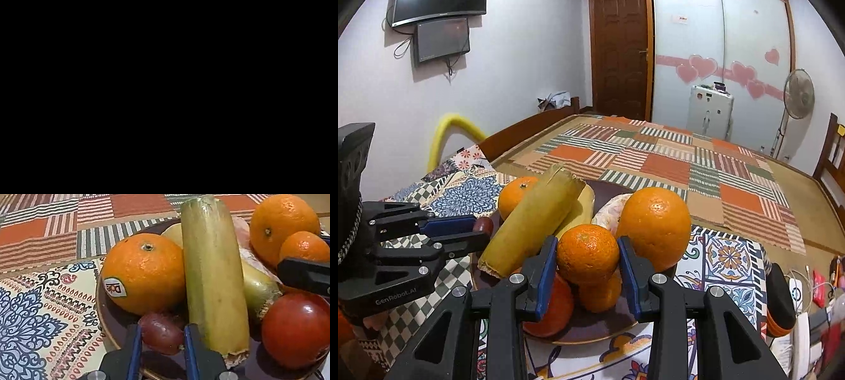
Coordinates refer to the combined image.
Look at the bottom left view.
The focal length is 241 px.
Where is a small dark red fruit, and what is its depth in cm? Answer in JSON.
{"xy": [162, 333], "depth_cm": 11.9}
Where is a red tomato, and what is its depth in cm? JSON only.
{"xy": [299, 330], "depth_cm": 11.2}
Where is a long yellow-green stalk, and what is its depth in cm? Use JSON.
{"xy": [215, 277], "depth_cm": 13.1}
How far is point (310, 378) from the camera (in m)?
0.14
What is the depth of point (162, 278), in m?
0.15
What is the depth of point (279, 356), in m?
0.12
